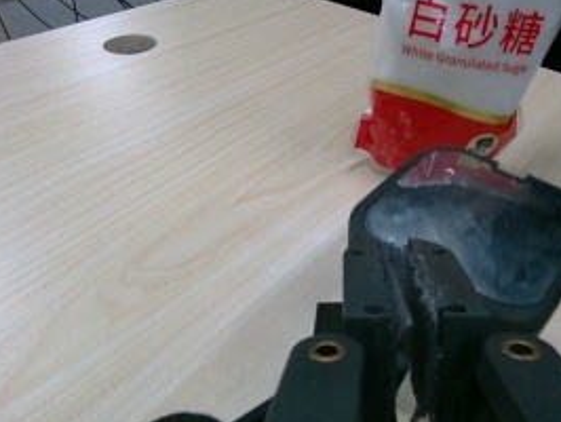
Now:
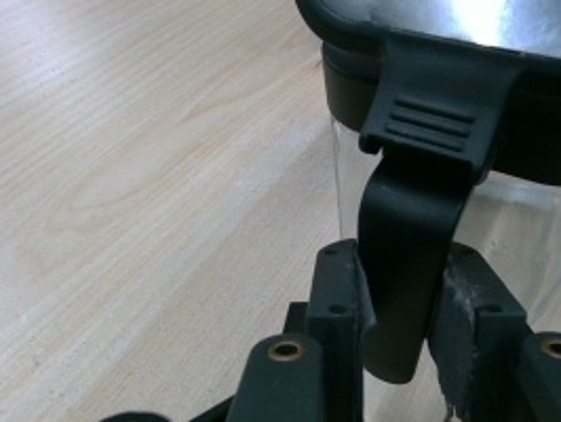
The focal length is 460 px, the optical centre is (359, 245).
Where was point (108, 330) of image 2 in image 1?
[158, 375]
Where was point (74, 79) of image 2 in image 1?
[153, 148]
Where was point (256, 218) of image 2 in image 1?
[280, 301]
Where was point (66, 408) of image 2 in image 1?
out of view
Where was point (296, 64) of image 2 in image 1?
[332, 166]
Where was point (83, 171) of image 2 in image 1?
[152, 236]
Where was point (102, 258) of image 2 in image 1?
[159, 314]
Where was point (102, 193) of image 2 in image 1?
[165, 257]
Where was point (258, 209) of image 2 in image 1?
[283, 294]
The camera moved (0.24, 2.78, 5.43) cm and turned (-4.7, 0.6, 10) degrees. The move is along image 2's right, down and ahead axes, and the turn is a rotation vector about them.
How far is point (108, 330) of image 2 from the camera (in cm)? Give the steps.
Match in image 1: (158, 375)
Lens distortion: small
Corrected for the turn = (158, 375) rotated by (4.7, -0.6, -10) degrees = (179, 368)
Parallax in x = 179 - 108 = 71 px
Pixels from centre = 179 - 359 = -180 px
Depth = (focal length × move right - pixels from centre × move ahead) / parallax = (460 × 0.24 - (-180) × 5.43) / 71 = (110.4 - (-977.4)) / 71 = 1087.8 / 71 = 15.3 cm
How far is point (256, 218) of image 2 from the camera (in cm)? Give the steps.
Match in image 1: (280, 301)
Lens distortion: small
Corrected for the turn = (280, 301) rotated by (4.7, -0.6, -10) degrees = (283, 276)
Parallax in y = 276 - 218 = 58 px
Pixels from centre = 276 - 245 = 31 px
Depth = (focal length × move down - pixels from centre × move ahead) / parallax = (460 × 2.78 - 31 × 5.43) / 58 = (1278.8 - 168.33) / 58 = 1110.47 / 58 = 19.1 cm
